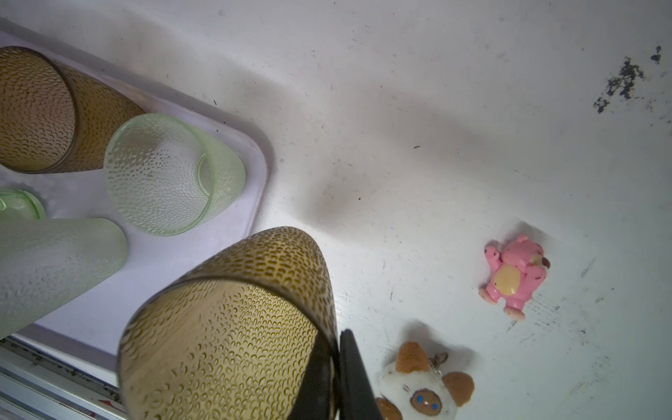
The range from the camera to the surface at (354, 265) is 24 centimetres.
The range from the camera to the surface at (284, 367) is 12 centimetres.
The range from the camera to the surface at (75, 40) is 22 centimetres.
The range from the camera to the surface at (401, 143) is 22 centimetres.
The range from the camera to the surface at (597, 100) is 21 centimetres.
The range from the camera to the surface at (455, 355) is 24 centimetres.
